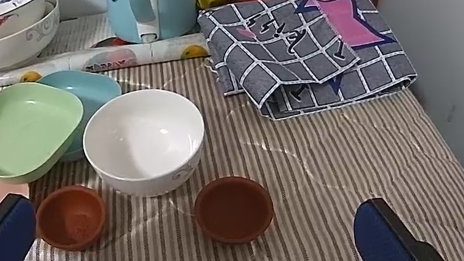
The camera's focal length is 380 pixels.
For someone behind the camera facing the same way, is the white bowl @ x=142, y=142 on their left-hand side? Yes
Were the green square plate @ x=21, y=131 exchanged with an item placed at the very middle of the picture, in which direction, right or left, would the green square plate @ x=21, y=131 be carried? Right
